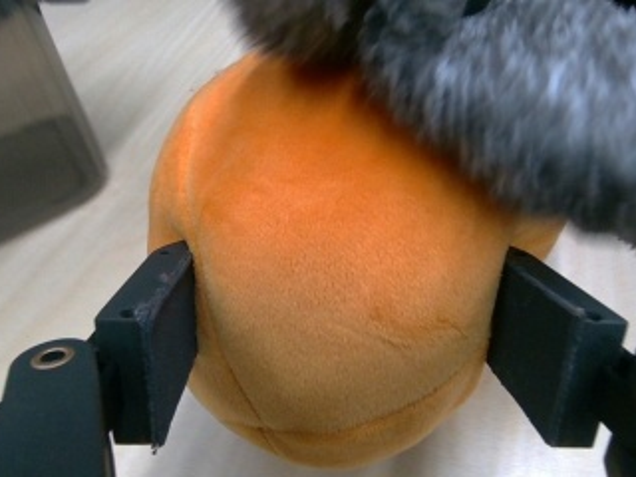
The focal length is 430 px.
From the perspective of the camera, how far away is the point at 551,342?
0.245ft

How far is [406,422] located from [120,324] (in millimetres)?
53

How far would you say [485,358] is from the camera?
94mm

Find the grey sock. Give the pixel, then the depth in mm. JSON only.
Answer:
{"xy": [533, 110], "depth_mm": 77}

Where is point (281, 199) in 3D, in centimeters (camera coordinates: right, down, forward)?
(-0.6, -0.7, 7.4)

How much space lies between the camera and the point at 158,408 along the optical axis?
69mm

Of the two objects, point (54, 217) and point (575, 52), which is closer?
point (575, 52)

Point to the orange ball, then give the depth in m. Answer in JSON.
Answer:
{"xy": [334, 299], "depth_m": 0.072}

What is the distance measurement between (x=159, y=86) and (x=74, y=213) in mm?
141

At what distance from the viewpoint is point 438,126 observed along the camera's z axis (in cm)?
6.8

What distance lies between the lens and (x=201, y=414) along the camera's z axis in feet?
0.538

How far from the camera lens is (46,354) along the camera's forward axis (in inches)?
2.44

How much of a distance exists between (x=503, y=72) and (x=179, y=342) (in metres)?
0.076

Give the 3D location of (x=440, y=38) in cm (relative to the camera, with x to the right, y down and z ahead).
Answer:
(2.3, -3.7, 8.1)

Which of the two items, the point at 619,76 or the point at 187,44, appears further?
the point at 187,44

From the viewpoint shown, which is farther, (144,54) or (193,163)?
(144,54)

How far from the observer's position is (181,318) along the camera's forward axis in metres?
0.078

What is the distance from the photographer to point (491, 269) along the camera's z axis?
8.1 centimetres

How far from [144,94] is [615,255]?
32.2cm
